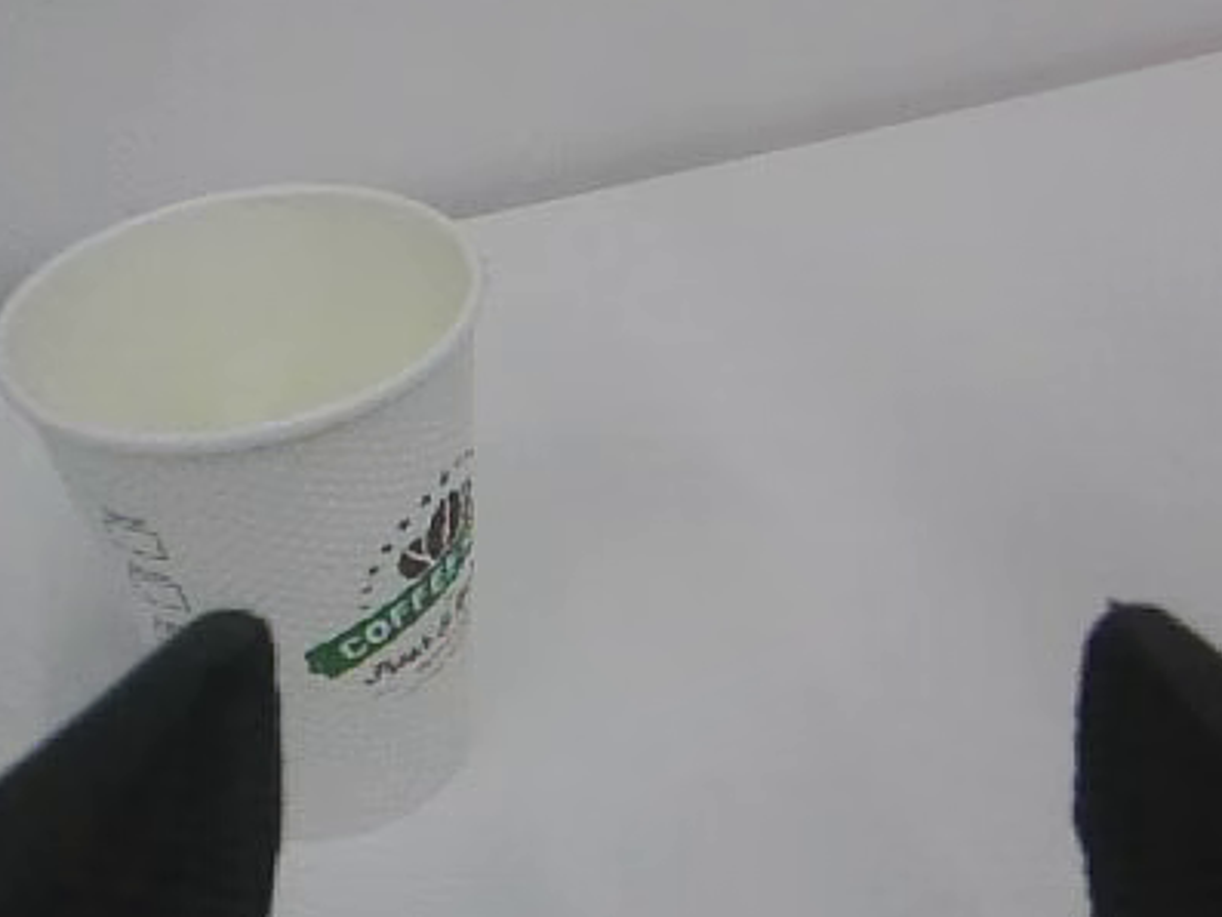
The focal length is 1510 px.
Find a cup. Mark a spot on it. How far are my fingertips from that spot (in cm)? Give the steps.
Where the fingertips would meet: at (684, 769), depth ≈ 12.0 cm
Cup: at (266, 500), depth ≈ 25.4 cm
Forward = object depth - fingertip depth = 25.4 - 12.0 = 13.4 cm
Right of the fingertips ≈ -6.7 cm
Down from the fingertips ≈ -0.6 cm
Straight-line distance = sqrt(forward^2 + right^2 + down^2) = sqrt(13.4^2 + (-6.7)^2 + (-0.6)^2) = 15.0 cm
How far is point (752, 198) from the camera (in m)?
0.550
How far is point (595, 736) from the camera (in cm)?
33.8
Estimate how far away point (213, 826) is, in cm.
10.5
